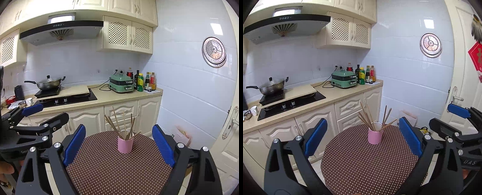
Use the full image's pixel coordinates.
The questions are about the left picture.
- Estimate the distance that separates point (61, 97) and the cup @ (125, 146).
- About 79.3 cm.
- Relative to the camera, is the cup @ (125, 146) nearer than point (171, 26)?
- Yes.
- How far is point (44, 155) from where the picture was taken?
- About 5.5 cm.
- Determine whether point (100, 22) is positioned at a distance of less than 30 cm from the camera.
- No.
